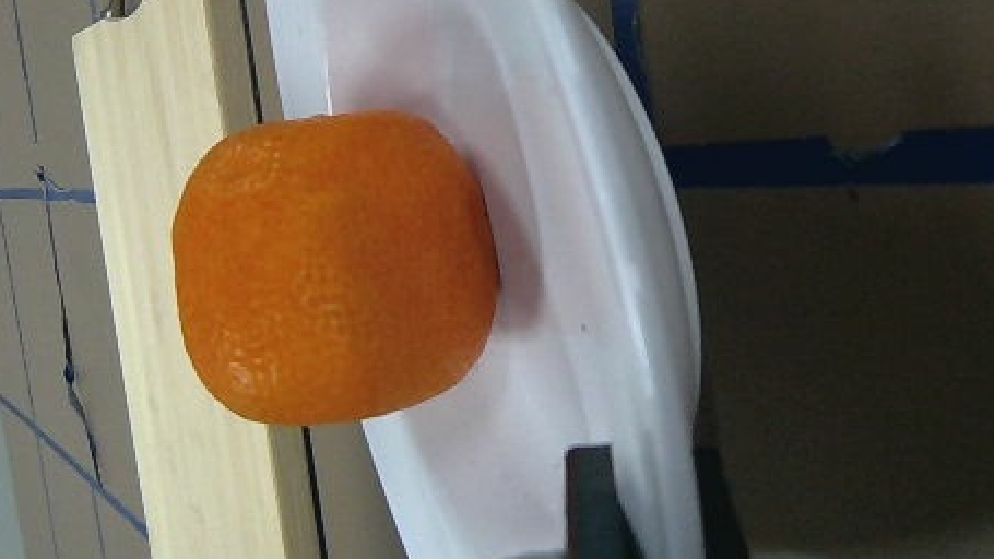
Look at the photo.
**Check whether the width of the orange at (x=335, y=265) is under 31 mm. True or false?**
false

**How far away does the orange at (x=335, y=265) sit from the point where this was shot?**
about 187 mm

